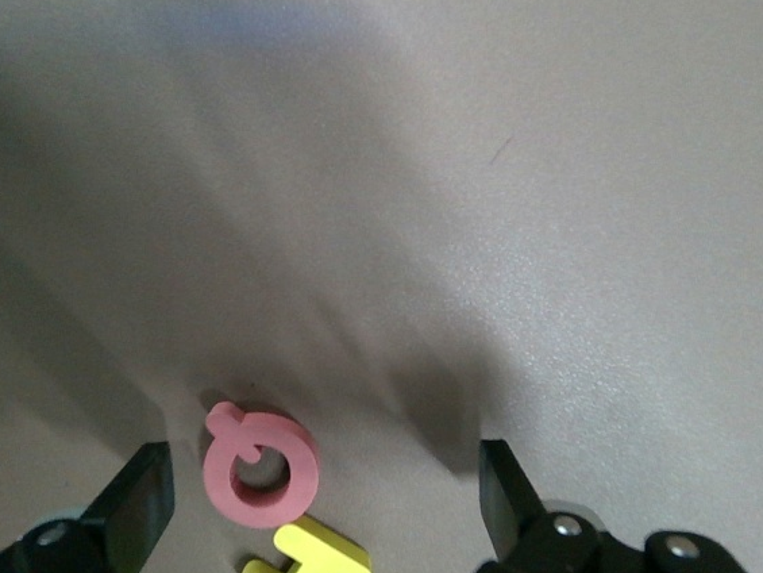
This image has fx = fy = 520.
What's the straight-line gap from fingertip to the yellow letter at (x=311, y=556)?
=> Around 3.0 centimeters
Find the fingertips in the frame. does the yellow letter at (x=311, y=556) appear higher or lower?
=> Lower
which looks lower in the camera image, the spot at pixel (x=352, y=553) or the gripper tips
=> The spot at pixel (x=352, y=553)
